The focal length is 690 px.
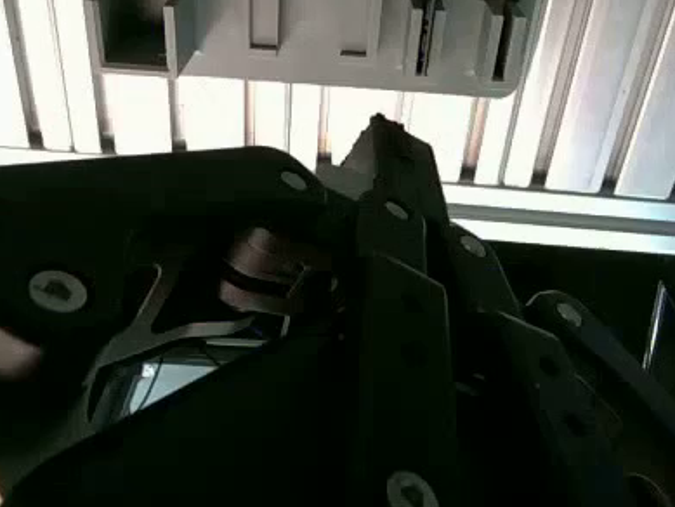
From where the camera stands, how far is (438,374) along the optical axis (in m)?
0.086

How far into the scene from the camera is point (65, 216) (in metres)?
0.086

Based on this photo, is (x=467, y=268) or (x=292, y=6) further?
(x=292, y=6)

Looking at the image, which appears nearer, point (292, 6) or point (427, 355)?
point (427, 355)

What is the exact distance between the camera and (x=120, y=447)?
0.068 metres

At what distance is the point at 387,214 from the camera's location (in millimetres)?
122

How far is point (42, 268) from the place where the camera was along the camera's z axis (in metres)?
0.078

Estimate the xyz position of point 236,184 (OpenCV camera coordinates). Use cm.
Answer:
(-1.6, -1.1, 10.8)

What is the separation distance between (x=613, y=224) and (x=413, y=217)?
1.037 feet

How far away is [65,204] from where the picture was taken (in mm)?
88

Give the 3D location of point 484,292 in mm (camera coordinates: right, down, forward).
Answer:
(25, 6, 115)

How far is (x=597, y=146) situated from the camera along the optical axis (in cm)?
37.5

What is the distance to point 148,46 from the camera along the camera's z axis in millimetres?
309

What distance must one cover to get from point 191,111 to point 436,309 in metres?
0.300

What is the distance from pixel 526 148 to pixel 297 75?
5.41 inches

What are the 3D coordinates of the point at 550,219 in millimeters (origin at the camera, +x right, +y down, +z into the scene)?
(126, -20, 404)

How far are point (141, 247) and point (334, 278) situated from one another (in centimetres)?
3.4

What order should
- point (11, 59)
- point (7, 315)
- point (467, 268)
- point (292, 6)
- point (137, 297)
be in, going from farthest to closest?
1. point (11, 59)
2. point (292, 6)
3. point (467, 268)
4. point (137, 297)
5. point (7, 315)

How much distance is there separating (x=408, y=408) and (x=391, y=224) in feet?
0.152

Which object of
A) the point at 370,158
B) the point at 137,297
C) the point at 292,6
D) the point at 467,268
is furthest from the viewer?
the point at 292,6

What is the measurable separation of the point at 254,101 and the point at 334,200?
256mm

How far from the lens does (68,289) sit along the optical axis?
0.252 feet

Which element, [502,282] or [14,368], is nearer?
[14,368]
